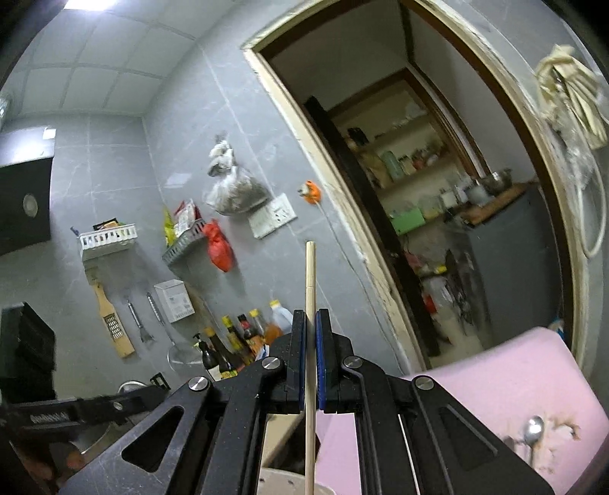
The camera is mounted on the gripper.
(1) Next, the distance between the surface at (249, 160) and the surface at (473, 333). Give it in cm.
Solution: about 177.8 centimetres
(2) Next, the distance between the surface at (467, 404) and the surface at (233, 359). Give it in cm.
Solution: about 74.9 centimetres
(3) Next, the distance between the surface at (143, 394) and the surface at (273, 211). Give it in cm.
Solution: about 68.3 centimetres
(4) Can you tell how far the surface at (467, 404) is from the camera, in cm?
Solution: about 26.9 centimetres
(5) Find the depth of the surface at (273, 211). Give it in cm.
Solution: about 75.1 centimetres
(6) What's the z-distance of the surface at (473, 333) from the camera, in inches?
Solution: about 52.1 inches
